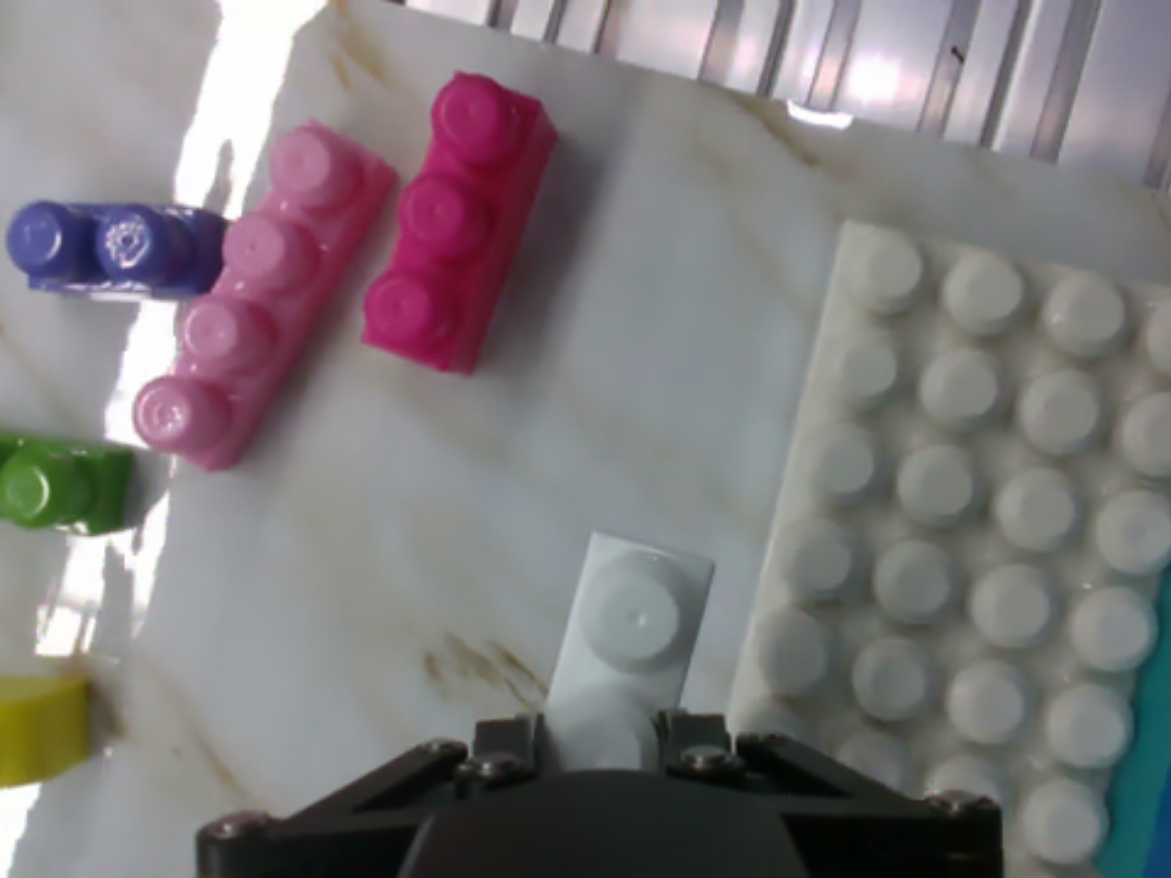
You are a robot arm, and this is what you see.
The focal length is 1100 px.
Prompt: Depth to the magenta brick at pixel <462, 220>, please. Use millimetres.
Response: It's about 339 millimetres away.

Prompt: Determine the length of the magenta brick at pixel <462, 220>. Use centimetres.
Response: Somewhere around 8.9 centimetres.

